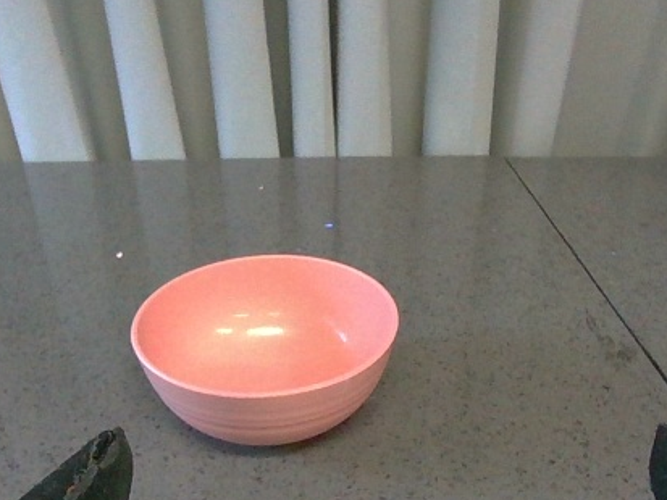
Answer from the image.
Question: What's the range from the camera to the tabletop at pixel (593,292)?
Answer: 17.9 inches

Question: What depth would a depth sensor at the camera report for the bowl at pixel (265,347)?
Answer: 15.2 inches

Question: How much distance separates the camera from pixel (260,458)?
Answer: 12.3 inches

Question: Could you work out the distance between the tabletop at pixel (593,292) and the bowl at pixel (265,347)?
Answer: 9.3 inches

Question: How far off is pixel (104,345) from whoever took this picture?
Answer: 15.7 inches

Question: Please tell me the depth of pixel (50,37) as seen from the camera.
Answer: 26.2 inches

